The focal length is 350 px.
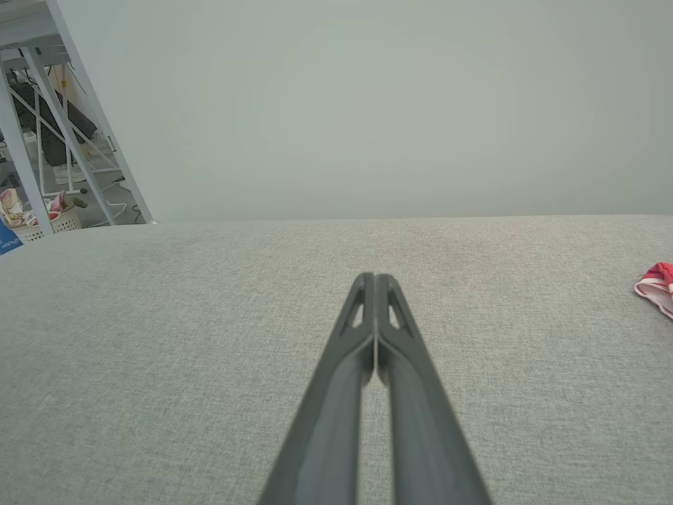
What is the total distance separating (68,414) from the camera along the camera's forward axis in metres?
0.256

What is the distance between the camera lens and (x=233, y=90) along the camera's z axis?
65.4cm

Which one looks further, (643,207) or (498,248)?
(643,207)

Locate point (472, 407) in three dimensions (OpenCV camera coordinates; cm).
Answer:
(8.4, 9.6, 20.8)

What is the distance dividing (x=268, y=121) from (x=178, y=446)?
0.580 m

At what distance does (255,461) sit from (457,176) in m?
0.553

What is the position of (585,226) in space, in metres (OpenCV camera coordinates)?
(0.293, -0.030, 0.383)

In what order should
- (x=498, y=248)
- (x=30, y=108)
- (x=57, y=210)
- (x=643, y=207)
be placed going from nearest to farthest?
(x=498, y=248) → (x=643, y=207) → (x=57, y=210) → (x=30, y=108)

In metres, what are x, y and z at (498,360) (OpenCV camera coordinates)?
(0.112, 0.076, 0.233)

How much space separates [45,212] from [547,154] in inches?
59.05

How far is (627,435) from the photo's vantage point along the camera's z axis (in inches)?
7.00

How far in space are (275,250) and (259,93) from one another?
0.376 m

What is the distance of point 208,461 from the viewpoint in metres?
0.209

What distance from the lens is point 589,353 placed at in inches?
8.88

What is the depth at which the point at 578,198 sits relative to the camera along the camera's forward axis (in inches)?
22.46

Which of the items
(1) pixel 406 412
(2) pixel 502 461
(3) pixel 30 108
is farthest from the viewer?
(3) pixel 30 108

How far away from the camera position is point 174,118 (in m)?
0.726

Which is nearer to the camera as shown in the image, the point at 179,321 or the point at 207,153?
the point at 179,321

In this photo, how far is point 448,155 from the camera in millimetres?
598

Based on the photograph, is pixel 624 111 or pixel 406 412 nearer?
pixel 406 412

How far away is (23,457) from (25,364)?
0.105m

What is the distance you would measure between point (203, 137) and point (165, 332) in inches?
21.00

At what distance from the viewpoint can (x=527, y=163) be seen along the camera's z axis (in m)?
0.566
